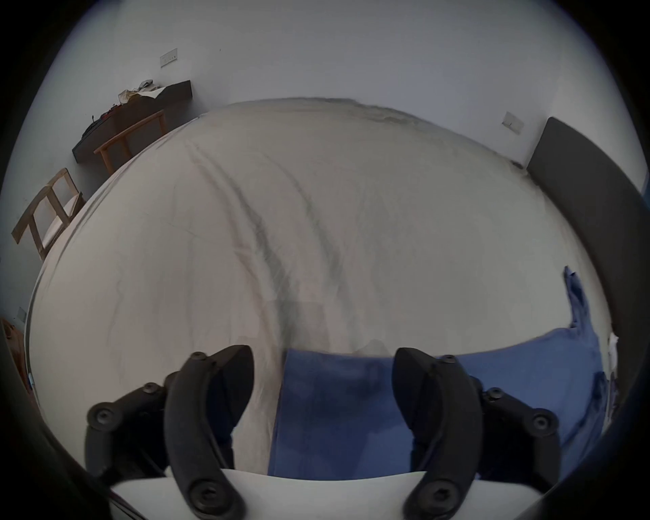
* **which nearer the point at (210,316) or the point at (218,241):** point at (210,316)
* **camera-to-point at (268,242) distance (metres):** 0.175
* **the point at (214,267) distance from lens (metres):** 0.155
* **straight-line distance the point at (229,302) to the point at (210,316) (metres):** 0.019
* **more distant: the point at (204,139) or the point at (229,302):** point at (204,139)
* **camera depth of the point at (321,299) (metres):** 0.144
* **3D distance between the point at (268,242) and the point at (214,267) (metres):** 0.055
